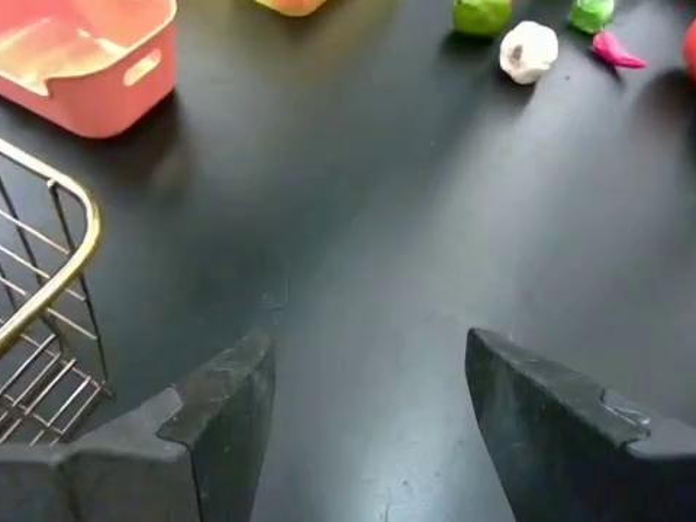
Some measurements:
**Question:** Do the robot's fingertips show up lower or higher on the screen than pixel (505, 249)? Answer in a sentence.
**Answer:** The robot's fingertips are lower in the image.

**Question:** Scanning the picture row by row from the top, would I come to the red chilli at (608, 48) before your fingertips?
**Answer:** Yes.

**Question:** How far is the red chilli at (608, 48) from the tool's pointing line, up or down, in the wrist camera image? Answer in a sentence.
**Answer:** I'd say 96 millimeters up.

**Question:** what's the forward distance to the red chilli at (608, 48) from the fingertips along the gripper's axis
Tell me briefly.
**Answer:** Close to 357 millimeters.

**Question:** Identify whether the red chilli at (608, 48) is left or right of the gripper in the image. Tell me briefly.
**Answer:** Right, that's it.

